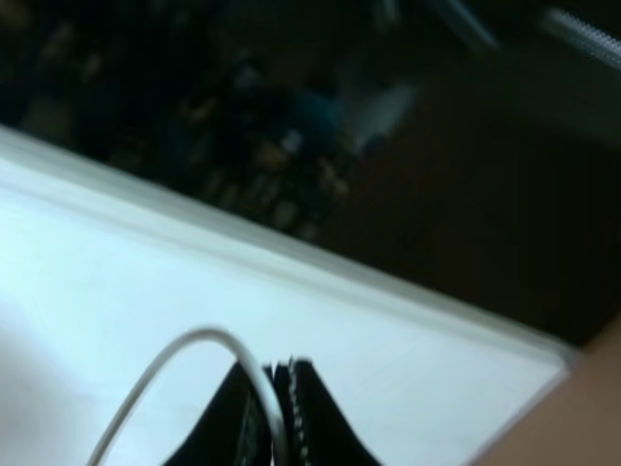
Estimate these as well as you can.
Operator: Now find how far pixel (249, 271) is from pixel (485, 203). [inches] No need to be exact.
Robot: 15 inches
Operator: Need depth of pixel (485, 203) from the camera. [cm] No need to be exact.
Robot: 63 centimeters
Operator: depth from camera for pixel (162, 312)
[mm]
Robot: 406 millimeters
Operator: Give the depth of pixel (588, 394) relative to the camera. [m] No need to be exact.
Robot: 0.83 meters
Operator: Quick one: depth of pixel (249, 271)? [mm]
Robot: 427 millimeters
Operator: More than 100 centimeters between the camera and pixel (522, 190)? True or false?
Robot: False
